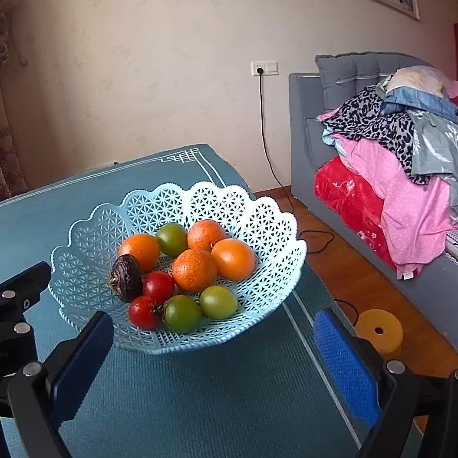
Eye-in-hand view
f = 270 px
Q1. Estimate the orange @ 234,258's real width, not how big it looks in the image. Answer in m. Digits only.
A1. 0.034

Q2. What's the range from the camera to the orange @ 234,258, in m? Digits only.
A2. 0.228

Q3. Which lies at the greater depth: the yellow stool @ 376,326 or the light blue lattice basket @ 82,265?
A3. yellow stool

